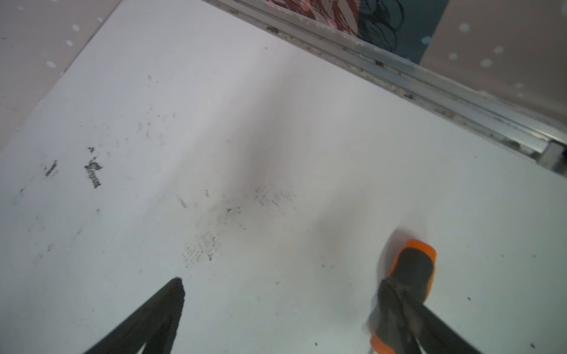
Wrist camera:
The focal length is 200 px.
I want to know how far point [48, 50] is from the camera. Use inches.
14.2 inches
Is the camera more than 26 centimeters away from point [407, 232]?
No
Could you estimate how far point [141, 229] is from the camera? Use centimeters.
23.4 centimeters
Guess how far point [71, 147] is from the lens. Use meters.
0.304 meters
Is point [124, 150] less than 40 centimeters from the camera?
Yes
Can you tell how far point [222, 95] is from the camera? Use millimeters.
250 millimeters
